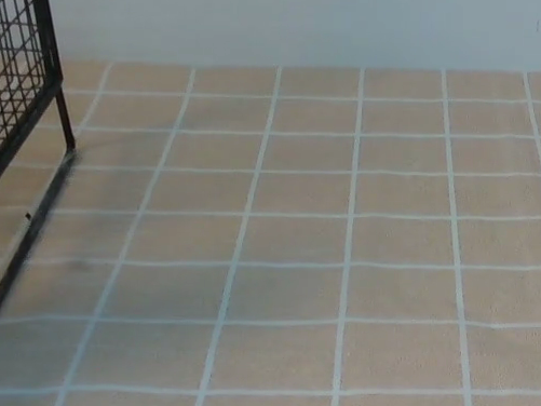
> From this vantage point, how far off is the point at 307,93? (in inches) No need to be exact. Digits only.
23
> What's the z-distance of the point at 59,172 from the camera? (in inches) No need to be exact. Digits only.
21
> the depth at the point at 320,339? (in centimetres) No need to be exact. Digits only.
41
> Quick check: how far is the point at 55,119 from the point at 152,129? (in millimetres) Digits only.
54
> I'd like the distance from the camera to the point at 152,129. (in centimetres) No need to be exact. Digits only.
56
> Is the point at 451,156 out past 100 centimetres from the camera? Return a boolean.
false
